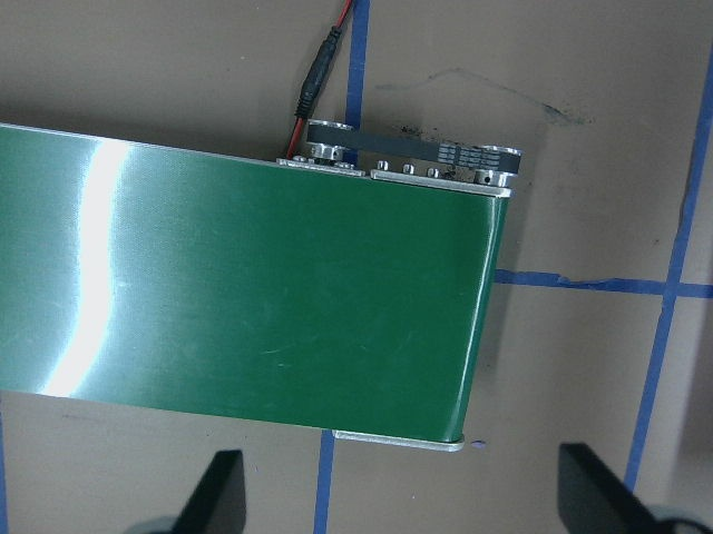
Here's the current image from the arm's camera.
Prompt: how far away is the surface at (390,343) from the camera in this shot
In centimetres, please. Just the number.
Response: 30.2

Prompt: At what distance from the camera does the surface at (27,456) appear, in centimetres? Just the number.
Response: 38.3

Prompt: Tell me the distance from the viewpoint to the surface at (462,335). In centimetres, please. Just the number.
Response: 30.3

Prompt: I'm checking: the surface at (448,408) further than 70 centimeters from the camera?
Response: no

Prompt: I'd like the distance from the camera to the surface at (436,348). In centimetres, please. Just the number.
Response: 30.4

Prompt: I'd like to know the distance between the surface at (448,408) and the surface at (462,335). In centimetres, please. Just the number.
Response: 4.6

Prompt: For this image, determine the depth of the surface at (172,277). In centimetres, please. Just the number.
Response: 29.0

